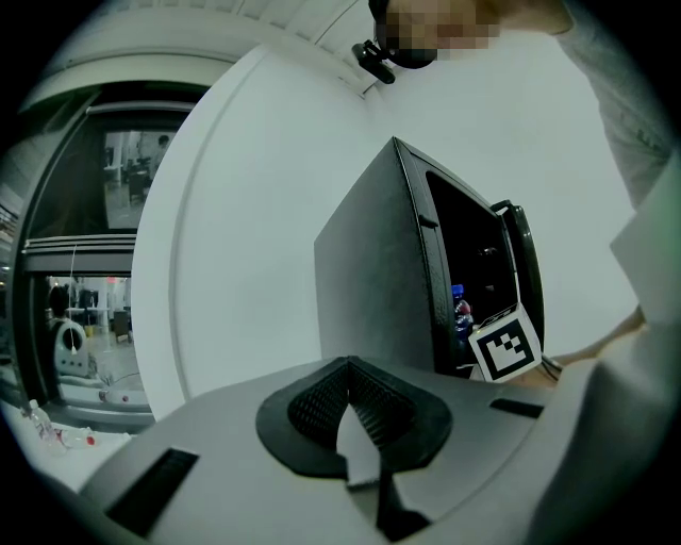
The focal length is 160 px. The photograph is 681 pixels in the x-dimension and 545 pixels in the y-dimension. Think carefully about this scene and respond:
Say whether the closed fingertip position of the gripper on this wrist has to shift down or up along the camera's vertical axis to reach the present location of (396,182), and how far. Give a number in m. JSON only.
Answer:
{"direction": "up", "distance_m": 0.146}

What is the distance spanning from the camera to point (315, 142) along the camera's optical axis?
0.565m

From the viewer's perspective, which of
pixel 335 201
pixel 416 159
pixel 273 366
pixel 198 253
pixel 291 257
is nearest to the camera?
pixel 416 159

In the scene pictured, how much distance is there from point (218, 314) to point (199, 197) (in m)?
0.295

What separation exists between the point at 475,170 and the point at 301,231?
86.4cm

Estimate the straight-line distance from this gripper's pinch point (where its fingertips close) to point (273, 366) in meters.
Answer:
0.347

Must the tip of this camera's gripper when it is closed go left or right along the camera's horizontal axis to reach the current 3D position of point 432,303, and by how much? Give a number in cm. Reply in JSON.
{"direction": "right", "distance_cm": 6.3}

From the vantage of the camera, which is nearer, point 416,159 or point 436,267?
point 436,267

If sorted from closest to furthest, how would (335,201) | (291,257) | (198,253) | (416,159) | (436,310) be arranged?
1. (436,310)
2. (416,159)
3. (198,253)
4. (291,257)
5. (335,201)

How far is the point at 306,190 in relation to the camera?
50.3 cm

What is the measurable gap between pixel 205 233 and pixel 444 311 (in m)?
0.467

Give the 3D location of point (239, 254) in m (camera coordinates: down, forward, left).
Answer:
(-0.045, 0.353, 0.249)

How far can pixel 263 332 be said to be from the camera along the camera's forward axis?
352mm

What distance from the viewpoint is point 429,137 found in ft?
2.336

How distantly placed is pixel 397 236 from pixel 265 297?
343 mm

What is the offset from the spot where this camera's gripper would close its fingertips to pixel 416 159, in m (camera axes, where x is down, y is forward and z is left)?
(-0.187, 0.045, -0.080)

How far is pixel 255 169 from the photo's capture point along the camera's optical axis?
0.401 metres

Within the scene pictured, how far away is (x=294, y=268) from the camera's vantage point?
43.3 centimetres

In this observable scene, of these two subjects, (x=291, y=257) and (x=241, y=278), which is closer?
(x=241, y=278)

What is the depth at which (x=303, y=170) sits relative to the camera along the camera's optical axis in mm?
507

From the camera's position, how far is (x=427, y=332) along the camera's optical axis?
116 mm

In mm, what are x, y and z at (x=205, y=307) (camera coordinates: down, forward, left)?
(74, 286, 298)

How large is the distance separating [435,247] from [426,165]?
114 millimetres

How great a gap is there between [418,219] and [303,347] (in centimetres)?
41.0

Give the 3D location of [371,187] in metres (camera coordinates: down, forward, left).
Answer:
(-0.106, 0.183, -0.037)

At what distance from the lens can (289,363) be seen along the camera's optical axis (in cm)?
37.5

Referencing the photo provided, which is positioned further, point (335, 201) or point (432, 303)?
point (335, 201)
